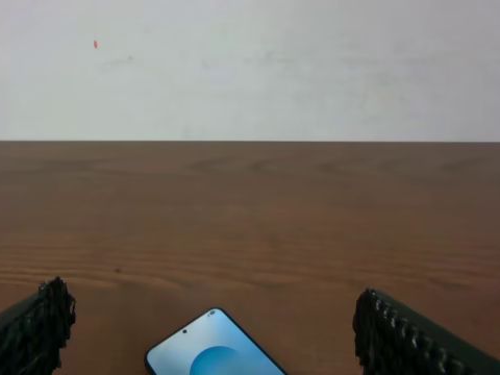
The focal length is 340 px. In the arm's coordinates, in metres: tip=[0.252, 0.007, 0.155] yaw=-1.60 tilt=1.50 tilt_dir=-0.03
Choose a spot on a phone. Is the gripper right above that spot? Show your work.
Phone: at (208, 348)
Going straight down, the gripper lands: below the image
Gap right in the image ≈ -0.002 m
Gap up in the image ≈ 0.096 m
Image right, in the arm's axes = (cos(yaw), sin(yaw)) = (cos(-1.60), sin(-1.60)) = (-0.029, -1.000)
Image up, in the arm's axes = (-sin(yaw), cos(yaw)) = (1.000, -0.029)
Move = gap right · image right + gap up · image up = -0.002 · (-0.029, -1.000) + 0.096 · (1.000, -0.029) = (0.096, -0.001) m
Goal = tip + move = (0.252, 0.007) + (0.096, -0.001) = (0.348, 0.006) m
Distance to move = √(0.096² + (-0.001)²) = 0.096 m
Lined up (within 0.02 m)? 0.096 ≥ 0.02, so no
